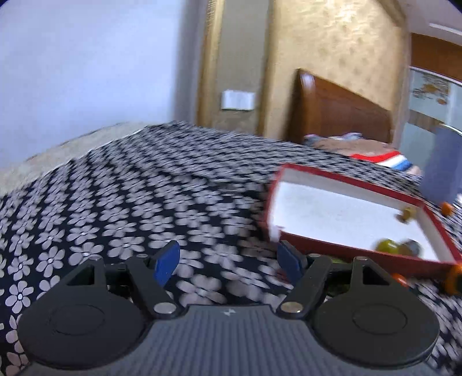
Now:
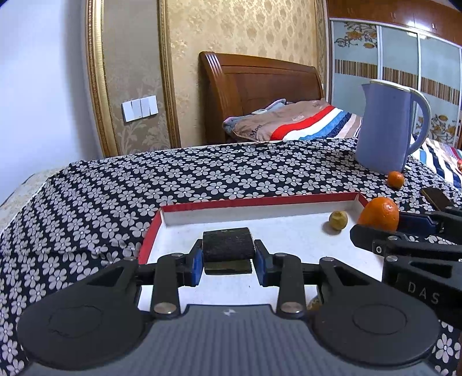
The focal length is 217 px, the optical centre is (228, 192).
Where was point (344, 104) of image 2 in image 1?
[408, 155]
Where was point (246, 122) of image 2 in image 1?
[325, 142]
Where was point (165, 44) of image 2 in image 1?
[270, 51]
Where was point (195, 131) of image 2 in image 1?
[278, 137]
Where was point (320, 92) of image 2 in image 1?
[389, 137]
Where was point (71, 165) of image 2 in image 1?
[172, 123]
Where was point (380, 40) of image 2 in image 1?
[452, 98]
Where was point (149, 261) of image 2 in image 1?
[276, 193]
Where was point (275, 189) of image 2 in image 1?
hidden
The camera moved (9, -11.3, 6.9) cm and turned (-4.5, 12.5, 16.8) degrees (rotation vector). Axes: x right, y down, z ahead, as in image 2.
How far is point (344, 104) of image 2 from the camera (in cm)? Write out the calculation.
Match in image 1: (408, 155)
Lens distortion: too large to triangulate
Depth ~ 291.1 cm
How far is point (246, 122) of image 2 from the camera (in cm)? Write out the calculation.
Match in image 1: (325, 142)
Lens distortion: too large to triangulate
Depth ~ 111.4 cm
